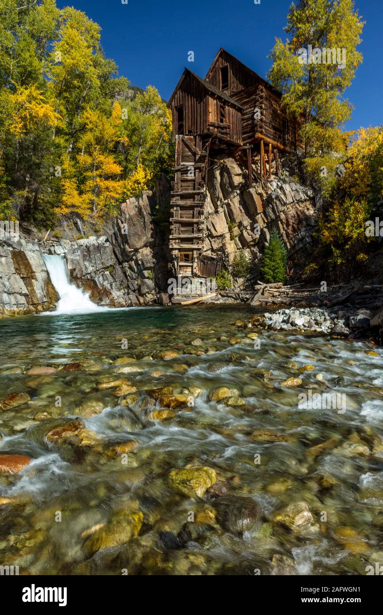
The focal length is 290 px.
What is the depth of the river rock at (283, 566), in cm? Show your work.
Edge pixels: (270, 564), (295, 564)
Actual span ≈ 23.2 cm
Span in pixels = 295 - 270 = 25 px
Depth = focal length · actual span / span in pixels = 290 · 23.2 / 25 = 269.1 cm
